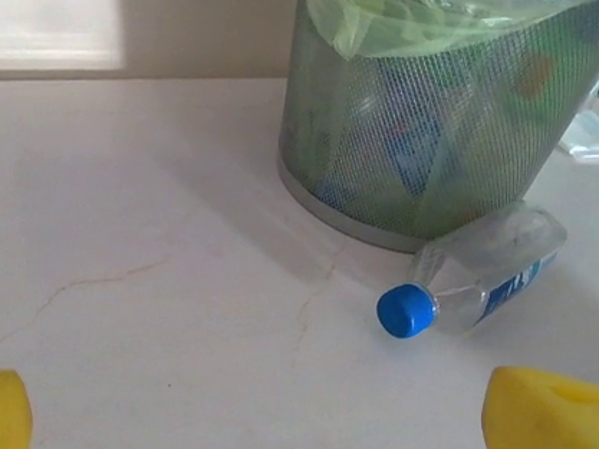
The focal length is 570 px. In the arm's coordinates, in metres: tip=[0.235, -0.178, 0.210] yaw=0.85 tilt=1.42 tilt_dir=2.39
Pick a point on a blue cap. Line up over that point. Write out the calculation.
Blue cap: at (405, 312)
Where the gripper would land: below the image
Error right in the image ≈ 0.118 m
Error up in the image ≈ 0.176 m
Image right, in the arm's axes = (cos(yaw), sin(yaw)) = (cos(0.85), sin(0.85)) = (0.660, 0.751)
Image up, in the arm's axes = (-sin(yaw), cos(yaw)) = (-0.751, 0.660)
Move = error right × image right + error up × image up = 0.118 × (0.660, 0.751) + 0.176 × (-0.751, 0.660) = (-0.054, 0.205) m
Goal = tip + move = (0.235, -0.178) + (-0.054, 0.205) = (0.181, 0.027) m
Length of the move = √((-0.054)² + 0.205²) = 0.212 m
Already lined up (within 0.02 m)? 0.212 ≥ 0.02, so no
